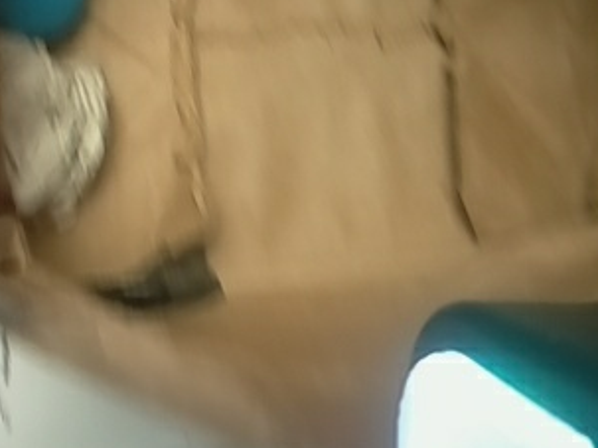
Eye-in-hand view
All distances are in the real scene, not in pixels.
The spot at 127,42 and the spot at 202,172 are 60mm apart.
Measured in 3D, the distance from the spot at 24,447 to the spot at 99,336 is 150mm.
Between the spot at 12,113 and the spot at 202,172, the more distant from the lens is the spot at 202,172.
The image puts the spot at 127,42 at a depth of 244mm.
